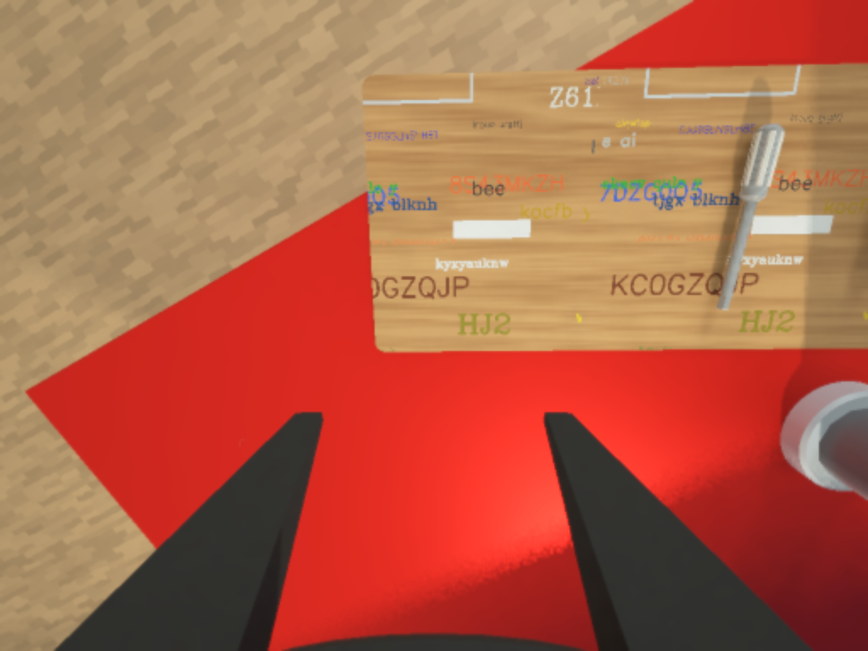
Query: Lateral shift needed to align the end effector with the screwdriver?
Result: 22.3 cm to the right
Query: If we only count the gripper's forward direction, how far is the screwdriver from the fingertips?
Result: 20.3 cm
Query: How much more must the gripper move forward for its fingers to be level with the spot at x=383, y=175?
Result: 22.6 cm
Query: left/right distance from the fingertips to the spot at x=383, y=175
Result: 3.6 cm to the left
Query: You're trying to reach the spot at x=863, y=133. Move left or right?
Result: right
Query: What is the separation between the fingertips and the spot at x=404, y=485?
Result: 27.5 cm
